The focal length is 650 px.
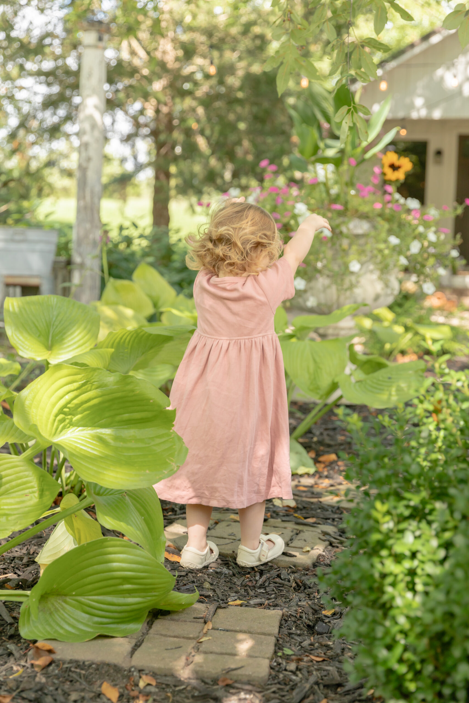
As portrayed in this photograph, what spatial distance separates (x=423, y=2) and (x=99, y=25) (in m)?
7.24

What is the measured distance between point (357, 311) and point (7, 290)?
116 inches

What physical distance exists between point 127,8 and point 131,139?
3501 mm

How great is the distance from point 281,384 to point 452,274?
8243 mm

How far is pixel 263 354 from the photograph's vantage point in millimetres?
2303

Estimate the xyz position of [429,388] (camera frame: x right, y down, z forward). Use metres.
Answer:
(1.23, 0.23, 4.13)

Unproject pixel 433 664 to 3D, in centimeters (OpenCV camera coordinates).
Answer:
(39, 61, 128)

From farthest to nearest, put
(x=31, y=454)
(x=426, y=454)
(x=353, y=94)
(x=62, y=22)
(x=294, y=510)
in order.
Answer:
1. (x=62, y=22)
2. (x=353, y=94)
3. (x=294, y=510)
4. (x=31, y=454)
5. (x=426, y=454)

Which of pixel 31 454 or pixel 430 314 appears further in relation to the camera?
pixel 430 314

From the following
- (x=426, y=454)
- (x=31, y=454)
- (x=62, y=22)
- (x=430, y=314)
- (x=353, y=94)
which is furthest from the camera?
(x=62, y=22)

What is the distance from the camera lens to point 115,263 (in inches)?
243

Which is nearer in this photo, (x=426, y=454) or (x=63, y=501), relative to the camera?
(x=426, y=454)

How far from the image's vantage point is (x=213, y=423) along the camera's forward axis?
2242 mm

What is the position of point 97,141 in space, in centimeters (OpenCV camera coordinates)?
(-103, -158, 493)

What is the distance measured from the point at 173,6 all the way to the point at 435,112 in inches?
149

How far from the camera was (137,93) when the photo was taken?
8.48m

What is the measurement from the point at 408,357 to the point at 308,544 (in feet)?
11.8

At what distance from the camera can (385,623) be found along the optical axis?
1.30 meters

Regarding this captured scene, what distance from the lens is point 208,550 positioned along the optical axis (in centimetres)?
230

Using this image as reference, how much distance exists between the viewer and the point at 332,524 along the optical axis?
274 centimetres

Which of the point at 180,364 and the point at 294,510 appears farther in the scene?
the point at 294,510

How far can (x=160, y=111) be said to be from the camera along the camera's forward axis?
9266 mm

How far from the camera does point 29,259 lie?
5.39 m
